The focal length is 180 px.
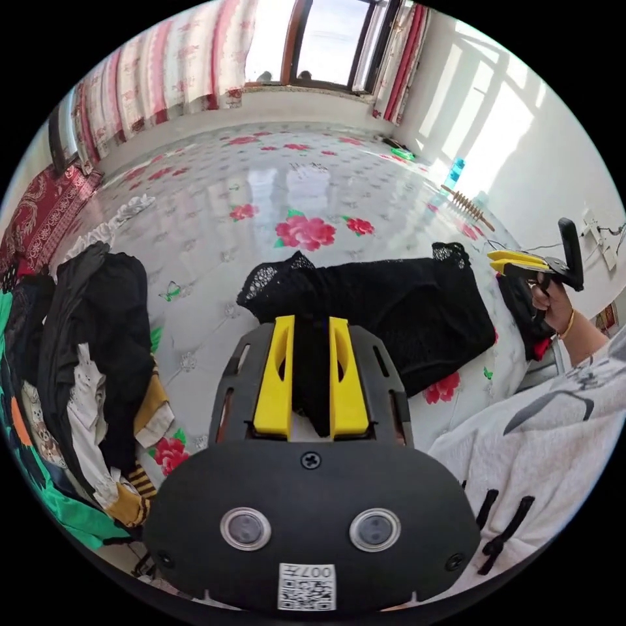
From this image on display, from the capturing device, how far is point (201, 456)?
4.3cm

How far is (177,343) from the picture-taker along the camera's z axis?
0.259 metres

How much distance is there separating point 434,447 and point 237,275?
1.607ft

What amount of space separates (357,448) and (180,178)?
3.135 feet

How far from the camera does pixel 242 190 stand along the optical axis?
0.465 metres

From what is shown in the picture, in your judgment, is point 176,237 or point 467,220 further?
point 467,220

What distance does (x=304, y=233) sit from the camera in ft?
1.322

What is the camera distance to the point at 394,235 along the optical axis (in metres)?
0.452

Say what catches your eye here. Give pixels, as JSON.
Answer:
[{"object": "black dress", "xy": [404, 306]}]

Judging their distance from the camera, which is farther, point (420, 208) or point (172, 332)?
point (420, 208)

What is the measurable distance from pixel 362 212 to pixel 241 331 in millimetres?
465

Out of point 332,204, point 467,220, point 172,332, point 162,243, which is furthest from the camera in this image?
point 467,220

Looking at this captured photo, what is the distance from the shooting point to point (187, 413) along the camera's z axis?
218mm

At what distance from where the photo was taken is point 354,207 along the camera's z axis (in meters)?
0.485

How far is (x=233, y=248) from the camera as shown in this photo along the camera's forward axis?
359 millimetres

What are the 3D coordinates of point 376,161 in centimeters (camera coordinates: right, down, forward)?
(33.9, -86.6, 75.5)

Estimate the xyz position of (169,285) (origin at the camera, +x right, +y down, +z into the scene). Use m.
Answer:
(-0.299, -0.067, 0.302)

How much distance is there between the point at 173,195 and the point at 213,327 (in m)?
0.583
